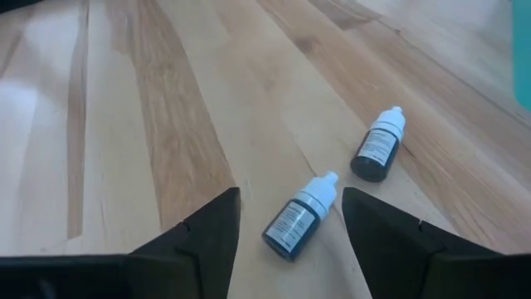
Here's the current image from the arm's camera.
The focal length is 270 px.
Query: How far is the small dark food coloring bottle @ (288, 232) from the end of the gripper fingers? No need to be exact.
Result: 0.02 meters
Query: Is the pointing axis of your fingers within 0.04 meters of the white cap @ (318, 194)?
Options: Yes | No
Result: Yes
